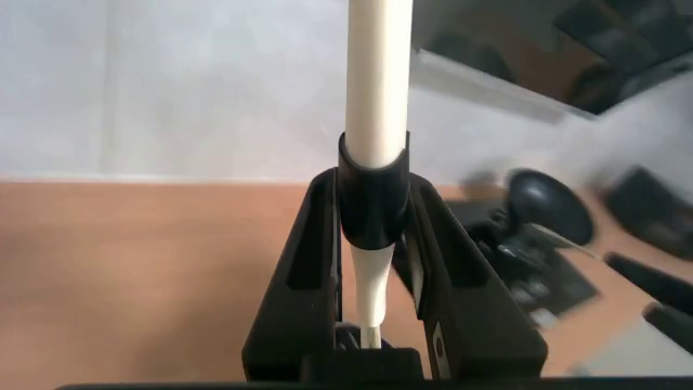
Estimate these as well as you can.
Point column 128, row 375 vs point column 73, row 75: is the first one nearer the camera?
=> yes
Check if point column 551, row 153 is closer to camera than point column 181, row 24.
=> no
Point column 193, row 321 and point column 96, row 155: which one is nearer to the camera?
=> point column 193, row 321
